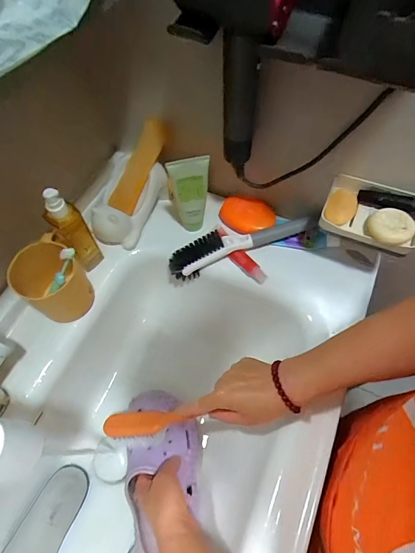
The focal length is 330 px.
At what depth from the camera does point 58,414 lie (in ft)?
1.695

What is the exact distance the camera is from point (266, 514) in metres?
0.458

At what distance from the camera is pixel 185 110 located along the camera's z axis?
0.442m

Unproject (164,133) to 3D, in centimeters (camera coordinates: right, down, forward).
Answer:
(-6.5, -21.8, 51.0)

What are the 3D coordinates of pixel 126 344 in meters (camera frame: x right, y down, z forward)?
(-0.140, 0.117, 0.577)

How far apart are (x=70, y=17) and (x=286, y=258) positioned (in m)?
0.409

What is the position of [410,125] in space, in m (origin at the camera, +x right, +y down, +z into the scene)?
(0.209, -0.156, 0.345)

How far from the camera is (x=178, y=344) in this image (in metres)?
0.589

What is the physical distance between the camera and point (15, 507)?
0.501 metres

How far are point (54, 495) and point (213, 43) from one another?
650 mm

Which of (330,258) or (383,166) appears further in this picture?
(330,258)

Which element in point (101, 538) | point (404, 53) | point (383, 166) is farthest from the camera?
point (101, 538)

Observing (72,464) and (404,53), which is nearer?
(404,53)

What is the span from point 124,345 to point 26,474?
0.779 ft

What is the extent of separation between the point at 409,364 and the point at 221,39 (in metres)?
0.376

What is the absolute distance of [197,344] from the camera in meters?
0.589

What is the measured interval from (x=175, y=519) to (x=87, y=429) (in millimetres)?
238

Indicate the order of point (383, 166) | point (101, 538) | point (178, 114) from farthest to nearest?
1. point (101, 538)
2. point (178, 114)
3. point (383, 166)

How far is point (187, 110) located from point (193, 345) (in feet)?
1.218

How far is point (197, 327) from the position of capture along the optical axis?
1.922ft

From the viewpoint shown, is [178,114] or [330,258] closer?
[178,114]

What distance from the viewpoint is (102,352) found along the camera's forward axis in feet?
1.854

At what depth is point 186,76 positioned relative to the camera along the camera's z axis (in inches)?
15.35
